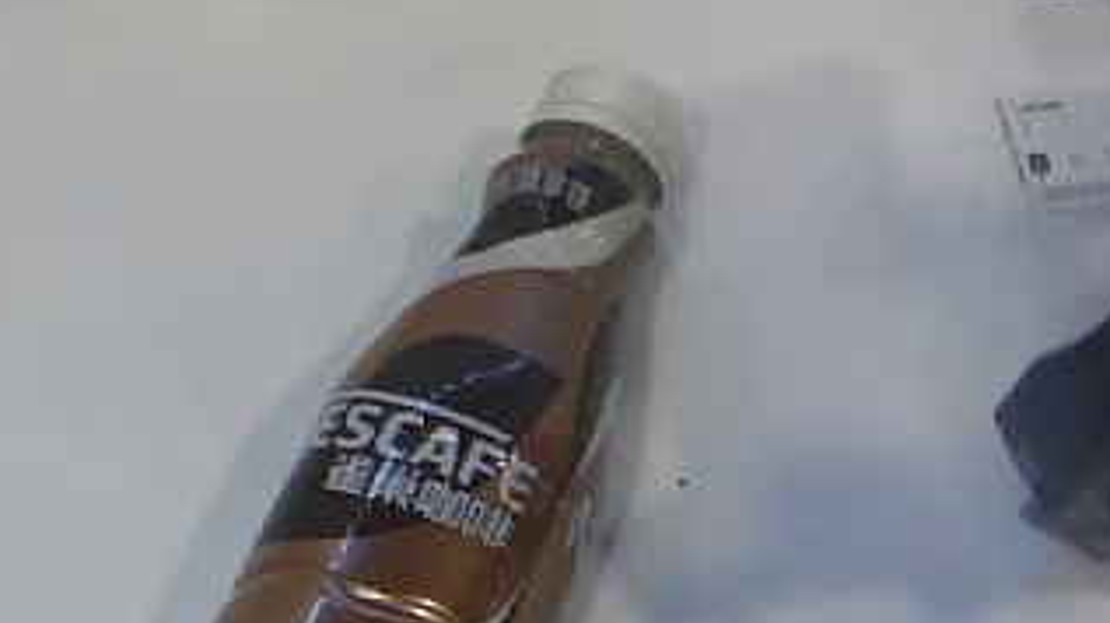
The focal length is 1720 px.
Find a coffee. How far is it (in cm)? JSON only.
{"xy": [432, 516], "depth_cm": 31.0}
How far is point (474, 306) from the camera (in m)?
0.33
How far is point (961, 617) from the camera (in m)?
0.38
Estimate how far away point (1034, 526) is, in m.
0.38
